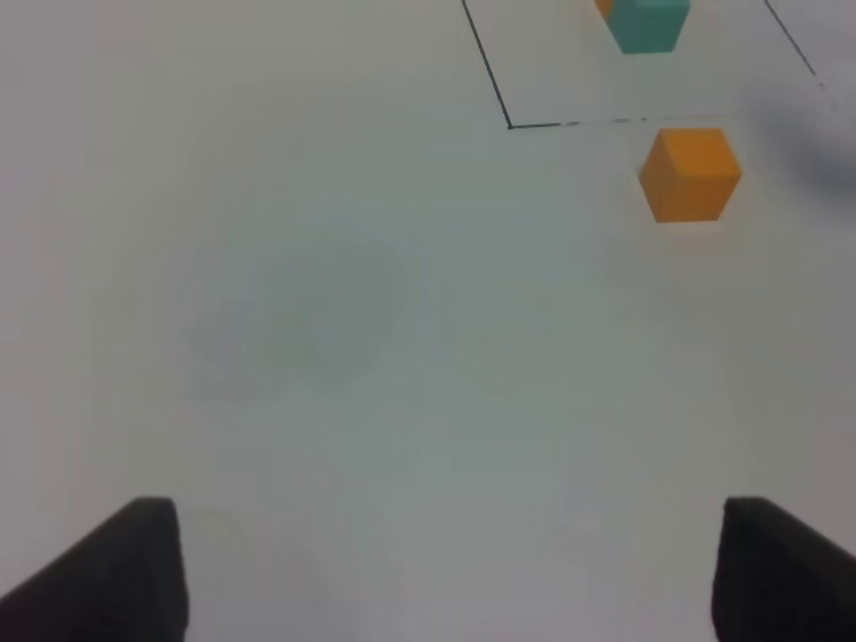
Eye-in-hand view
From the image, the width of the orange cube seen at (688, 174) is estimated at 0.061 meters.
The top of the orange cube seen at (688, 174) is 0.037 meters above the table.
